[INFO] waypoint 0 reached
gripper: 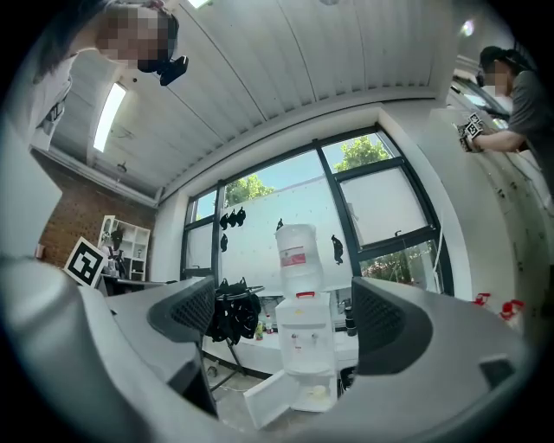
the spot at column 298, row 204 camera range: 1.5 m
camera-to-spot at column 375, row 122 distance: 1.3 m
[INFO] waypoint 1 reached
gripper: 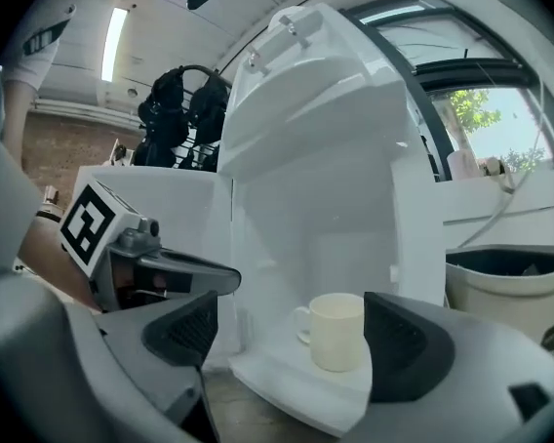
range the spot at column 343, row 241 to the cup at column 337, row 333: 0.2 m
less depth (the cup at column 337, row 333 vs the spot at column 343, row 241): the cup at column 337, row 333
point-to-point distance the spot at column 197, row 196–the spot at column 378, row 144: 0.3 m
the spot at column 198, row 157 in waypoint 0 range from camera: 2.0 m
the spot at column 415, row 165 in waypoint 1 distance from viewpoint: 0.1 m
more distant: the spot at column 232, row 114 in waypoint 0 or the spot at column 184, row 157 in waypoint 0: the spot at column 184, row 157 in waypoint 0
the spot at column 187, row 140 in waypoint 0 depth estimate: 1.6 m
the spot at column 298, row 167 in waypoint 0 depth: 1.7 m
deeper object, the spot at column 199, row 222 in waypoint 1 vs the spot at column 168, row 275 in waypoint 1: the spot at column 199, row 222 in waypoint 1
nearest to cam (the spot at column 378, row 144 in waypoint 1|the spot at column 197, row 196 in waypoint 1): the spot at column 378, row 144 in waypoint 1
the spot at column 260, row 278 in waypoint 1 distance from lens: 0.3 m
